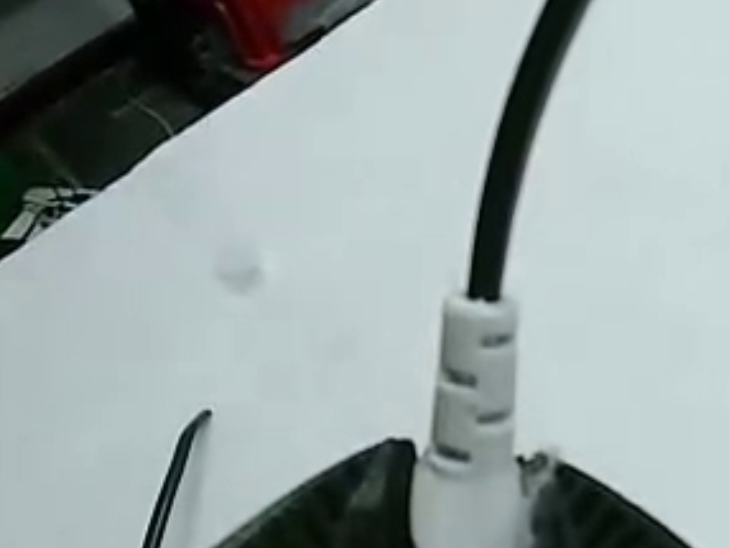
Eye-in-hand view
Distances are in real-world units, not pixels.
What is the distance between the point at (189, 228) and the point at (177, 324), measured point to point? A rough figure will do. 5 centimetres.
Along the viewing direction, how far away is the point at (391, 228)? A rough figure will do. 42 centimetres.
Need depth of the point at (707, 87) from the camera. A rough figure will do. 40 centimetres.
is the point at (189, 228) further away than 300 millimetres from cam Yes.
